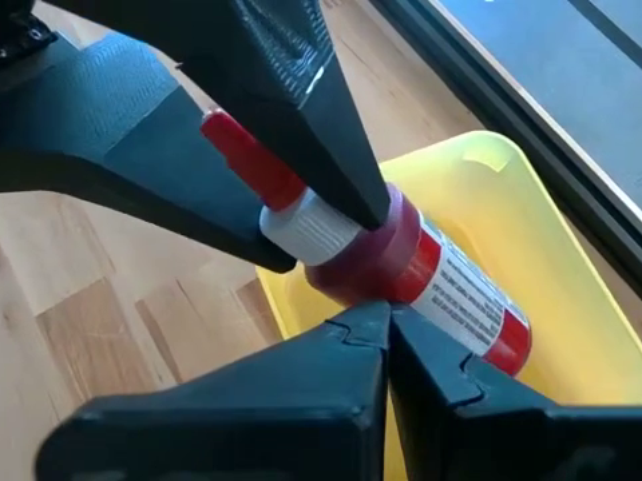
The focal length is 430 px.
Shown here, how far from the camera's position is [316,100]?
3.25 inches

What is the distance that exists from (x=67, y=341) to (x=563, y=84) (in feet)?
5.06

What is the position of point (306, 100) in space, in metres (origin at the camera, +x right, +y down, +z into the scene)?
(-0.002, -0.026, 0.081)

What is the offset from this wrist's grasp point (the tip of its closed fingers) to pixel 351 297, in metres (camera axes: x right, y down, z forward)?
(-0.010, -0.004, 0.001)

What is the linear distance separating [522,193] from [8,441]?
265mm

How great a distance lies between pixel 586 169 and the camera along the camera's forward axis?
0.794ft

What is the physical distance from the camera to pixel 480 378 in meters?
0.06

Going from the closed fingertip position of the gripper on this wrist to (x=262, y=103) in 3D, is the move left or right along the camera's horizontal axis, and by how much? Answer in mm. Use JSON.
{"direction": "left", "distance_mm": 28}

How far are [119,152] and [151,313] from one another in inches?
5.84

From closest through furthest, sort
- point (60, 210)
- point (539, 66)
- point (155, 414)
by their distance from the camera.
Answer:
point (155, 414)
point (60, 210)
point (539, 66)

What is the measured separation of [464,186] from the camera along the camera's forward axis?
21.4 centimetres

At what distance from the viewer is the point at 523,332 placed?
5.21 inches

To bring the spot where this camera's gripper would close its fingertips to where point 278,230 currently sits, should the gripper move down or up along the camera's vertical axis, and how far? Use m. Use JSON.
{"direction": "up", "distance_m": 0.021}

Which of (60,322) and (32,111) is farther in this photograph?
(60,322)

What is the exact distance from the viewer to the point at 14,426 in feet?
0.69

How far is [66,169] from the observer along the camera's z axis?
3.80 inches

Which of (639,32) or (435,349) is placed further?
(639,32)

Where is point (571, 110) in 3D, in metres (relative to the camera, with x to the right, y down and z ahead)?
(0.788, -0.410, 1.302)

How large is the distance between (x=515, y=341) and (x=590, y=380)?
101 mm

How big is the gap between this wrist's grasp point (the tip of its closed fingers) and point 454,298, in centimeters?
2.1

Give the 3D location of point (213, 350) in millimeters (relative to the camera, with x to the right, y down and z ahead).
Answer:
(-54, 56, 223)

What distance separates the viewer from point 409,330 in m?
0.08

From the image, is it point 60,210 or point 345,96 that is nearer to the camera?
point 345,96

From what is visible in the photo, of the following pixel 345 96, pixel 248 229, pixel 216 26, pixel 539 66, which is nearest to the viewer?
pixel 216 26

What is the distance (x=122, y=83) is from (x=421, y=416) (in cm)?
10.2

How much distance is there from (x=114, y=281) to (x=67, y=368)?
0.05 m

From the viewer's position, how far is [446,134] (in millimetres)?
269
